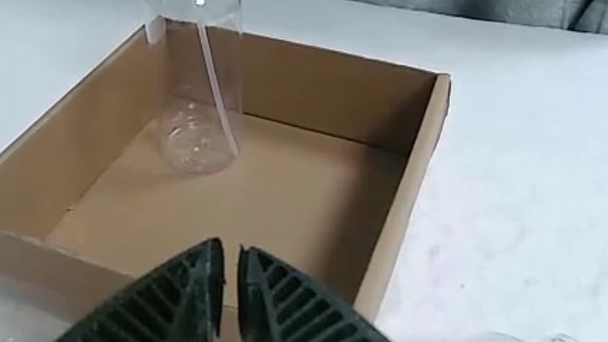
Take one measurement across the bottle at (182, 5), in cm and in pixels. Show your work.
Physical size ≈ 4.0 cm
Endpoints: (147, 6), (241, 5)
Size in the image = √((241 - 147)² + (6 - 5)²) = 94 px
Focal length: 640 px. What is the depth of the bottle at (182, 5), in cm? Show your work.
Depth = focal length · physical size / size in the image = 640 · 4.0 / 94 = 27.2 cm
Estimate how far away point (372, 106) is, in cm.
29.9
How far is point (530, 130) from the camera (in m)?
0.33
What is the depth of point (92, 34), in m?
0.42
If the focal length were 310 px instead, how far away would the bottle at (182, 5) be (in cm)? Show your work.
Depth = focal length · physical size / size in the image = 310 · 4.0 / 94 = 13.2 cm
